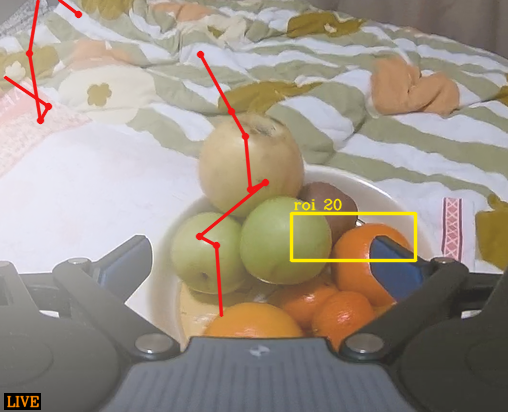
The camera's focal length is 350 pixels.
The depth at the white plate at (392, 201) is 0.254 meters.
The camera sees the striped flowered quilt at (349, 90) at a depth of 0.667 meters.
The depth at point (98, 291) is 0.078 meters.
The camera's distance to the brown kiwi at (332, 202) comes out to 0.245 meters.
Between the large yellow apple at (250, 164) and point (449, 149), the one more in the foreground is the large yellow apple at (250, 164).
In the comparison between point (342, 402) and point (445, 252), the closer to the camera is point (342, 402).
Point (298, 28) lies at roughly 0.963 meters from the camera.
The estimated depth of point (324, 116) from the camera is 0.630 meters.
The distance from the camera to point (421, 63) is 0.818 meters.
